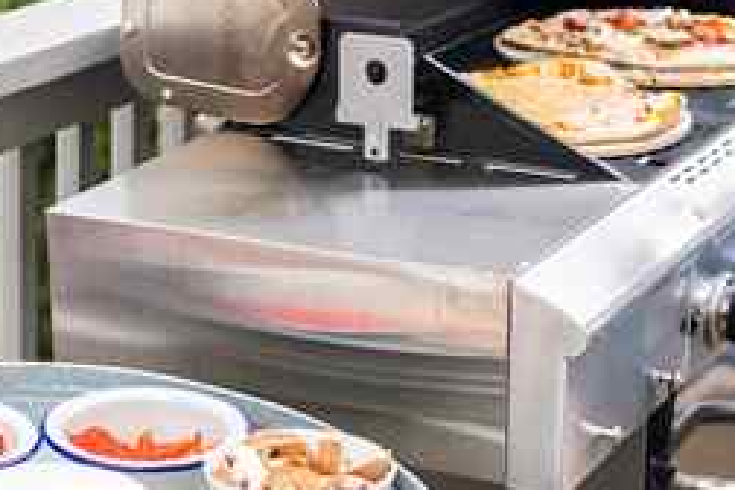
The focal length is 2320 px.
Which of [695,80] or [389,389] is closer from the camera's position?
[389,389]

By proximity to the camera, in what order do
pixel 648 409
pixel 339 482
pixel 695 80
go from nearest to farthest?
pixel 339 482
pixel 648 409
pixel 695 80

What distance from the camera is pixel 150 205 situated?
92.8 inches

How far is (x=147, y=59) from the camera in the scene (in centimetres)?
256

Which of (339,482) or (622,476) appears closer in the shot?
(339,482)

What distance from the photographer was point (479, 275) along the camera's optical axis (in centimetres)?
214

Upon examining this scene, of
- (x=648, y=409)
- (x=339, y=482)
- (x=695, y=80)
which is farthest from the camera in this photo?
(x=695, y=80)

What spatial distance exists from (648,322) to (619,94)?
1.61 feet

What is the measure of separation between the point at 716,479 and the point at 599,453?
417 mm

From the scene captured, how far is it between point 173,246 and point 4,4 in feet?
12.6

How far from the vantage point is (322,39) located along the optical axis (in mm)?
2452

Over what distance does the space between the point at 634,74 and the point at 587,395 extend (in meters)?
0.75

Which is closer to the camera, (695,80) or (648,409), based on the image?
(648,409)

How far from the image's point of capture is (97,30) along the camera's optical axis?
9.20ft

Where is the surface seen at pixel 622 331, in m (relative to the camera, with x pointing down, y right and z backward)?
(0.08, 0.24, -2.20)

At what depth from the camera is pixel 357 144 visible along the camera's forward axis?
2.51 metres

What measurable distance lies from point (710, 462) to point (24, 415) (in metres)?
0.87

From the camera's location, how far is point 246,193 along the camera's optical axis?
2.40 metres

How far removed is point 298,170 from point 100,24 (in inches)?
18.9

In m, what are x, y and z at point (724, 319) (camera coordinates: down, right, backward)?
(0.08, 0.37, -2.40)

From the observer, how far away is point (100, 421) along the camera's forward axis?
6.71ft

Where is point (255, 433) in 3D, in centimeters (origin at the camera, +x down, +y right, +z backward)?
(17, -10, -204)

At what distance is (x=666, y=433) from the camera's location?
2.42 metres
